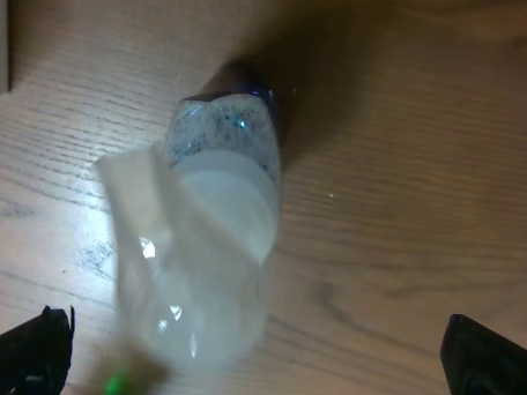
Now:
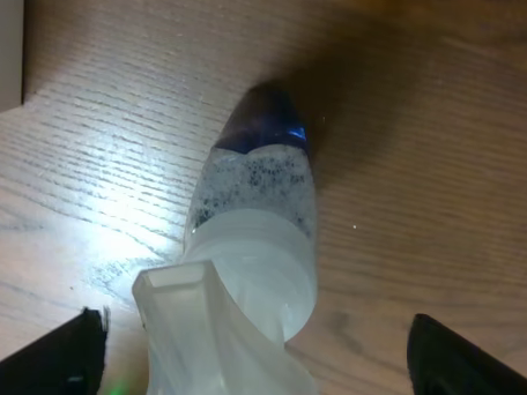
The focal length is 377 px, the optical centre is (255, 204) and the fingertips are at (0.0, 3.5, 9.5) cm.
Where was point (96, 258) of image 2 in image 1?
[86, 240]
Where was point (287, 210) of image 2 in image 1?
[250, 154]
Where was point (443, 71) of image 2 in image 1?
[401, 39]
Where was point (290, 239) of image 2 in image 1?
[253, 176]
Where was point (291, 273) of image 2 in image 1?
[254, 203]
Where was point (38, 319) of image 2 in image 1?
[33, 305]
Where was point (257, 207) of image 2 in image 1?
[222, 149]
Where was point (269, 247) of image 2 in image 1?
[234, 182]
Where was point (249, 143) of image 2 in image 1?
[214, 95]
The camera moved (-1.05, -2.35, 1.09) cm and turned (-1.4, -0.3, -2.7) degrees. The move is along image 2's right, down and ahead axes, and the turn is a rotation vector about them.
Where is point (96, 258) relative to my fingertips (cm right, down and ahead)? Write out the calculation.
Match in image 1: (86, 240)
Lens distortion: small
Without the rotation = (86, 240) rotated by (1.4, 0.3, 2.7) degrees = (87, 223)
Disparity in y = 223 - 258 = -35 px
Pixels from centre = 223 - 204 = 19 px
Depth = (focal length · move down - pixels from centre · move ahead) / disparity = (377 · (-2.35) - 19 · 1.09) / (-35) = (-885.95 - 20.71) / (-35) = -906.66 / (-35) = 25.9 cm
Right of the camera = (x - centre x) · depth / focal length = (96 - 255) · 25.9 / 377 = -10.9 cm
Down from the camera = (y - centre y) · depth / focal length = (258 - 204) · 25.9 / 377 = 3.7 cm
From the fingertips = (right, down, depth) - fingertips = (-10.9, 3.7, 25.9) - (0.0, 3.5, 9.5) = (-10.9, 0.2, 16.4) cm
Would closing now pinch that exact spot? no
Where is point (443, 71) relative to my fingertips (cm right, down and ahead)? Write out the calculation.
Match in image 1: (401, 39)
Lens distortion: small
Without the rotation = (401, 39) rotated by (1.4, 0.3, 2.7) degrees = (413, 35)
Disparity in y = 35 - 71 = -36 px
Pixels from centre = 35 - 204 = -169 px
Depth = (focal length · move down - pixels from centre · move ahead) / disparity = (377 · (-2.35) - (-169) · 1.09) / (-36) = (-885.95 - (-184.21)) / (-36) = -701.74 / (-36) = 19.5 cm
Right of the camera = (x - centre x) · depth / focal length = (443 - 255) · 19.5 / 377 = 9.7 cm
Down from the camera = (y - centre y) · depth / focal length = (71 - 204) · 19.5 / 377 = -6.9 cm
From the fingertips = (right, down, depth) - fingertips = (9.7, -6.9, 19.5) - (0.0, 3.5, 9.5) = (9.7, -10.4, 10.0) cm
Would closing now pinch that exact spot? no
